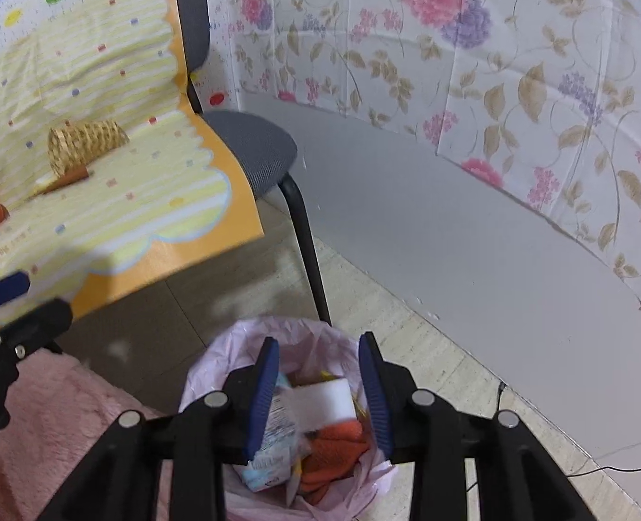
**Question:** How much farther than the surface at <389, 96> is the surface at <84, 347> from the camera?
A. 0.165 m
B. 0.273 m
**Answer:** A. 0.165 m

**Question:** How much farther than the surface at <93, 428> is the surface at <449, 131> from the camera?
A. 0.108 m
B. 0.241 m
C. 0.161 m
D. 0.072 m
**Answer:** B. 0.241 m

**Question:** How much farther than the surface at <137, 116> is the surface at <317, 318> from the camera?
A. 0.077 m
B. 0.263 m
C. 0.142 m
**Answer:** B. 0.263 m

